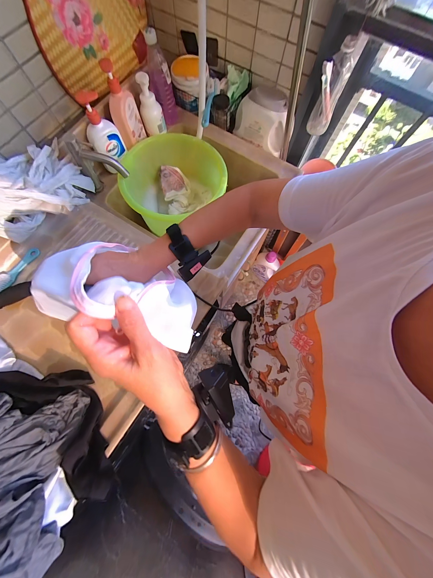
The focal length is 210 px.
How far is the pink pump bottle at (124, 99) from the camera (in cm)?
61.6
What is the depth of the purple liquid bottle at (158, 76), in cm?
66.8
